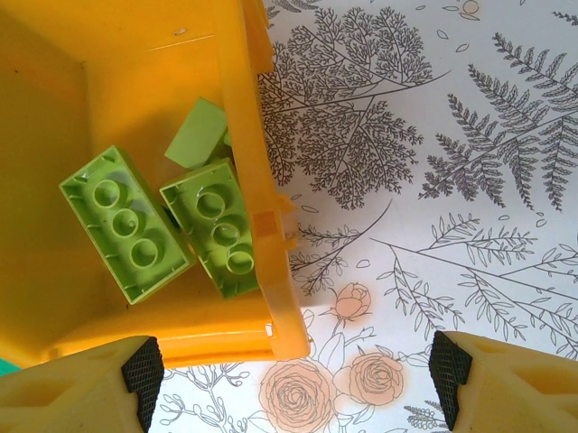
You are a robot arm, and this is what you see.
Q: Work out how far the gripper fingertips are from the lime green lego located at (x=125, y=221). I need it in inches.
A: 4.1 inches
